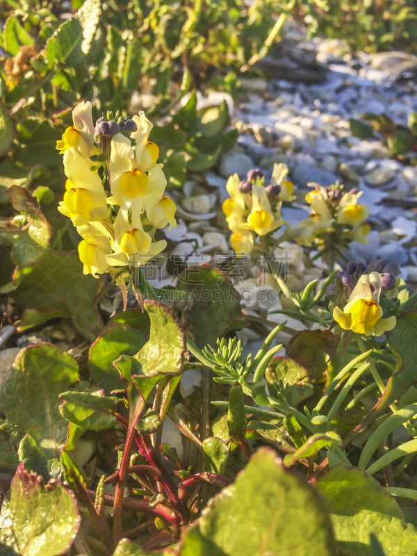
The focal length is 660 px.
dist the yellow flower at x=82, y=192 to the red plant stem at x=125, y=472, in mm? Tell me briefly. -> 94mm
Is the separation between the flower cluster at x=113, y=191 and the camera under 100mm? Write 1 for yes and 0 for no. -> 0
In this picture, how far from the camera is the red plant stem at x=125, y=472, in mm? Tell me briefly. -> The red plant stem at x=125, y=472 sits about 218mm away.
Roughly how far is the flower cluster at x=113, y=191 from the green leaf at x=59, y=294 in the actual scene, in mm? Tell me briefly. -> Best guess: 81mm.
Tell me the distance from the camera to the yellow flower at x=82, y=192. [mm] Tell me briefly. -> Roughly 218mm from the viewpoint.
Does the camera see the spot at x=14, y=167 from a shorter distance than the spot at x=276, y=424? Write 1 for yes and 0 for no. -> 0
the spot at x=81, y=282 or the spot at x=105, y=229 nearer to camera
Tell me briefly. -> That would be the spot at x=105, y=229.
